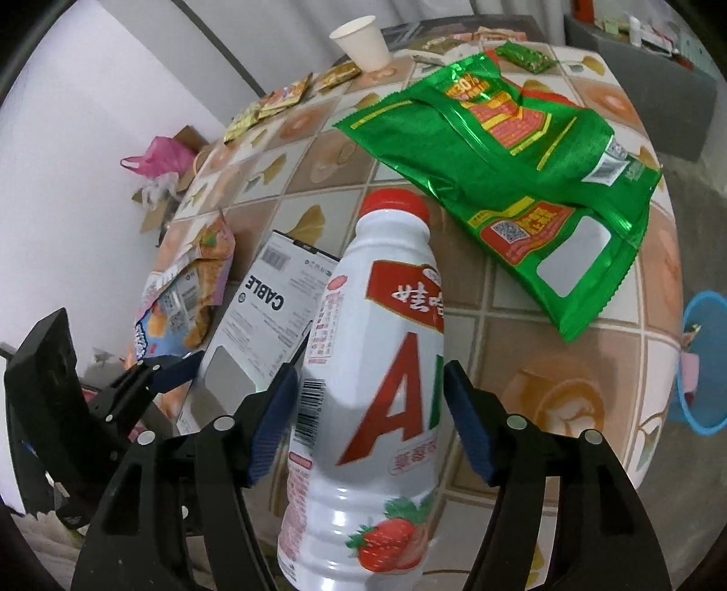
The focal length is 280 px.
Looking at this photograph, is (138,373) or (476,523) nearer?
(476,523)

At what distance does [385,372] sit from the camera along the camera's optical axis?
9.1cm

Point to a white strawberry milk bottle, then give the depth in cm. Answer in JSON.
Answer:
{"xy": [377, 386], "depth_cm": 8.9}

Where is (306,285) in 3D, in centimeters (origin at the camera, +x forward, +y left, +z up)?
(16.4, 3.9, 0.9)

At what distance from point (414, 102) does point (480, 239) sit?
0.13m

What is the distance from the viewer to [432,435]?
8.9 cm

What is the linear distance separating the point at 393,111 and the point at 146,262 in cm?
152.4

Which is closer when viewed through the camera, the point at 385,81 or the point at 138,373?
the point at 138,373

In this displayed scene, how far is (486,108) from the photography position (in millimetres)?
177

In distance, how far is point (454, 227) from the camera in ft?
0.58

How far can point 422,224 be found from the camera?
0.13m

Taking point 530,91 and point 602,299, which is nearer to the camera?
point 602,299

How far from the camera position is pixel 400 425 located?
85 mm

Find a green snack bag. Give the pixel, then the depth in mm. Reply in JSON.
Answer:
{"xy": [508, 154], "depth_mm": 166}

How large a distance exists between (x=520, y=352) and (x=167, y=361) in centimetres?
24.8

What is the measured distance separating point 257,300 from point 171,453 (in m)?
0.13

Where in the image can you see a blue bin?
[702, 363]

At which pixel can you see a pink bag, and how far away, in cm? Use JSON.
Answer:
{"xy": [158, 157], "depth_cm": 86.9}

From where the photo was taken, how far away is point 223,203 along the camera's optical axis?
1.082 feet

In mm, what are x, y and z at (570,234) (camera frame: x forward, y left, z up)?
(115, -102, 34)

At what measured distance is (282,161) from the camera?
0.30 metres
